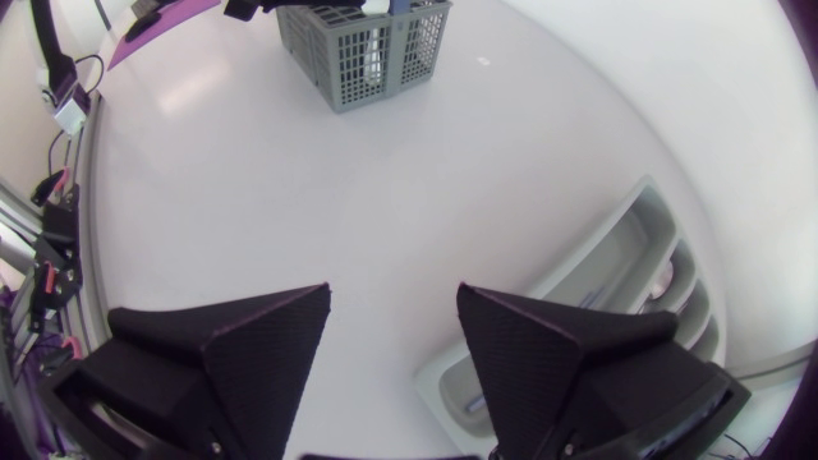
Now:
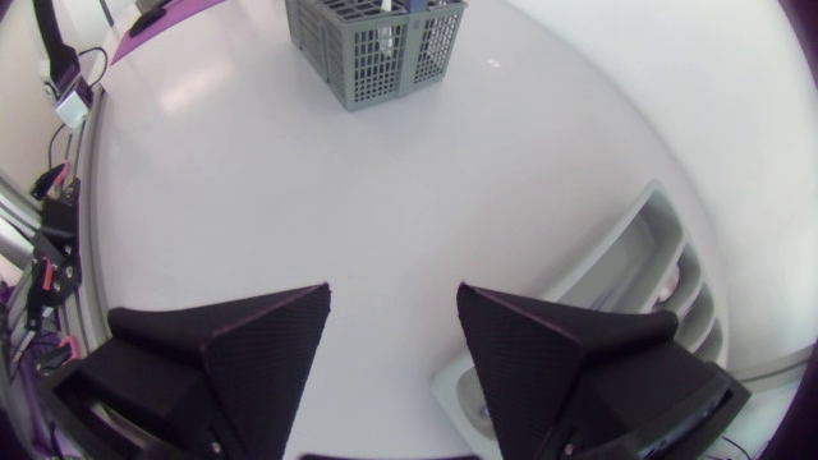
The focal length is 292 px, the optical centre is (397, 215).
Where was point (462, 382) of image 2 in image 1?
[445, 379]
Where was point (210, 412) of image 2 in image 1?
on the gripper
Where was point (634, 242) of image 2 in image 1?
[626, 238]
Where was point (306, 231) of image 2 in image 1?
[295, 232]
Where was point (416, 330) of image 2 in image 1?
[401, 327]
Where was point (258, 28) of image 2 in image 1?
[251, 32]
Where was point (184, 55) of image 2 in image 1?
[179, 60]
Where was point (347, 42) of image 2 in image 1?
[331, 47]
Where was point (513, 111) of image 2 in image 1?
[502, 109]
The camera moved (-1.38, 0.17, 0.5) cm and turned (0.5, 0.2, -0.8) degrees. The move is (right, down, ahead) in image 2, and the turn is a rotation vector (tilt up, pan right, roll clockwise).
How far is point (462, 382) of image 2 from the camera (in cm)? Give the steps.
In image 1: (445, 379)
Lens distortion: too large to triangulate
Depth ≈ 20.5 cm
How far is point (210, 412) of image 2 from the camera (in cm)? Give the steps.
In image 1: it moves with the camera, so can't triangulate
Depth ≈ 3.9 cm
